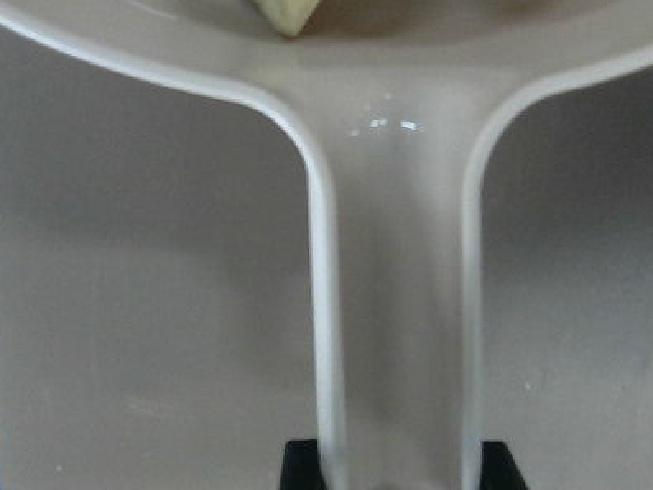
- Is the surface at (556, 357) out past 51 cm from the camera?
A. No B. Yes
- A. No
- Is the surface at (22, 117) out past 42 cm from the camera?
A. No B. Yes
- A. No
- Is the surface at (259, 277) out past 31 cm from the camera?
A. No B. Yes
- A. No
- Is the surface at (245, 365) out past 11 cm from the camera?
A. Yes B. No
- A. Yes
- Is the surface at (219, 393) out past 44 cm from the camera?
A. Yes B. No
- B. No
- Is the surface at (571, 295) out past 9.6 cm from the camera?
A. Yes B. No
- A. Yes
